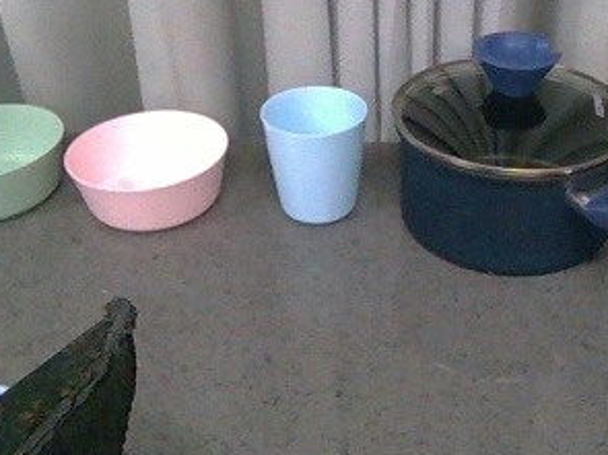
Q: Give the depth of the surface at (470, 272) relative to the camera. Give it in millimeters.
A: It's roughly 555mm from the lens.
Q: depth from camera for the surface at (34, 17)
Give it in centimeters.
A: I'd say 68.2cm.
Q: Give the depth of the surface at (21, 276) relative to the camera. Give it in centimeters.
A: It's about 58.0cm away.
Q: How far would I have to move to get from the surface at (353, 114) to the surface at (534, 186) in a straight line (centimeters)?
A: Just about 17.0cm.
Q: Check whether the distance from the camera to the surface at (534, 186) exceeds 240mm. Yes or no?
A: yes
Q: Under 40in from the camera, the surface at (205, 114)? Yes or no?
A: yes
